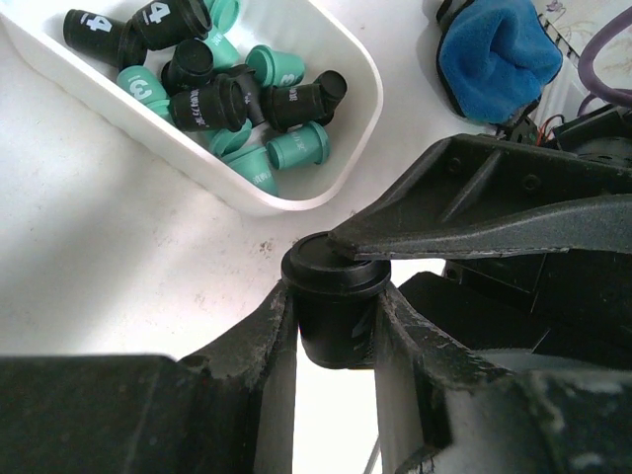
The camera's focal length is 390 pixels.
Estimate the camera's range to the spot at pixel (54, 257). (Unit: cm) 23.1
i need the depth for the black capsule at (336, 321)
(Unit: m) 0.122
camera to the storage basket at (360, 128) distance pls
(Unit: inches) 11.5
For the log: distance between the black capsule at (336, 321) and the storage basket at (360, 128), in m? 0.203
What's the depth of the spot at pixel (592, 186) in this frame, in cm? 12.1
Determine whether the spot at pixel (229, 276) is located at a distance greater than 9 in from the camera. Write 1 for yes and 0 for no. 1
